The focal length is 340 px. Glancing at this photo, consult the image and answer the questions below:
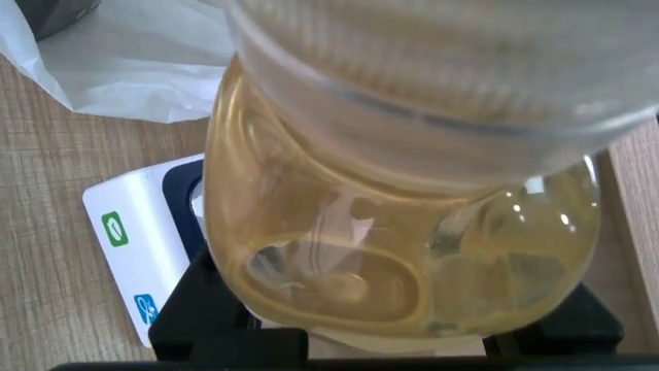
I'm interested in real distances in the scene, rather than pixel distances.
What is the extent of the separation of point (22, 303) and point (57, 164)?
0.229 feet

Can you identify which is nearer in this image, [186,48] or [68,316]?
[68,316]

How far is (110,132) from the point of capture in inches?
7.89

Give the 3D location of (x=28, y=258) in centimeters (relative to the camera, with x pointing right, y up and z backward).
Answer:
(-14.5, -3.5, -16.1)

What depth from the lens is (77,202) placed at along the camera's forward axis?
181mm

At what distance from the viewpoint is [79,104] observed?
15.8cm

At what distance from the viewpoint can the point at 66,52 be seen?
0.553ft

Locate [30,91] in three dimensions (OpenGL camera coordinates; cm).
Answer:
(-15.6, 5.0, -17.4)

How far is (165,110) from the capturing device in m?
0.19

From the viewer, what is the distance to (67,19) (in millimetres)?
172

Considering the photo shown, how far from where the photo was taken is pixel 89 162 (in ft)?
0.62

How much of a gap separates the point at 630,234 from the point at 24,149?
1.182ft

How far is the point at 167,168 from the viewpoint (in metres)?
0.17

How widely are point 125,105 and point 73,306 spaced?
10.7 centimetres

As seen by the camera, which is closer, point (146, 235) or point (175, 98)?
point (146, 235)

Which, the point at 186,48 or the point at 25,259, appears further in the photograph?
the point at 186,48

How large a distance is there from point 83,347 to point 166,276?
6.1cm

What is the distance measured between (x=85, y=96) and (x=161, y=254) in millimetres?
85

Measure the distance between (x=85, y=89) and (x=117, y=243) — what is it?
0.08m

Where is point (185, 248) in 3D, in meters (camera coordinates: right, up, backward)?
(-0.071, -0.031, -0.165)

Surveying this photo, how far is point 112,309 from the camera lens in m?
0.18
